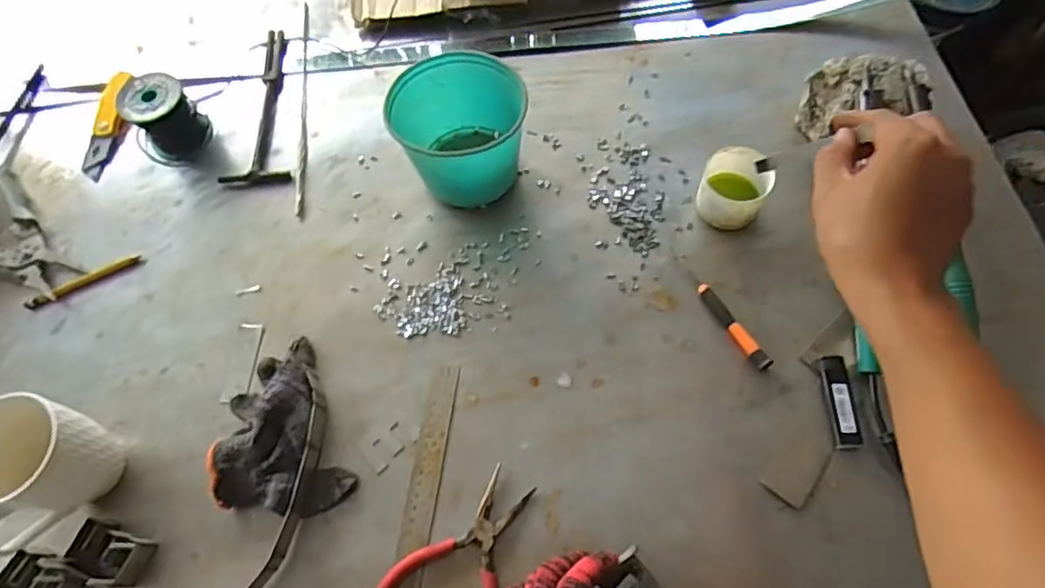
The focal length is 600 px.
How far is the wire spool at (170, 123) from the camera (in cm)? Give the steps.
Edges: (132, 78), (194, 158)
True size across the view ≈ 11.4 cm
Apparent size = √((194 - 132)² + (158 - 78)²) = 101 px
Depth = focal length · true size / apparent size = 600 · 11.4 / 101 = 67.7 cm
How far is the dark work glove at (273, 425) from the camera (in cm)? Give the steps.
Edges: (304, 335), (304, 516)
True size across the view ≈ 16.0 cm
Apparent size = 516 - 335 = 181 px
Depth = focal length · true size / apparent size = 600 · 16.0 / 181 = 53.0 cm
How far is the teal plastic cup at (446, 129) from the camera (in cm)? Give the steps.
Edges: (461, 50), (461, 208)
True size across the view ≈ 16.3 cm
Apparent size = 208 - 50 = 158 px
Depth = focal length · true size / apparent size = 600 · 16.3 / 158 = 61.9 cm
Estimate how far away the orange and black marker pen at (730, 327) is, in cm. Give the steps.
Edges: (698, 285), (768, 369)
True size across the view ≈ 10.2 cm
Apparent size = √((768 - 698)² + (369 - 285)²) = 109 px
Depth = focal length · true size / apparent size = 600 · 10.2 / 109 = 56.1 cm
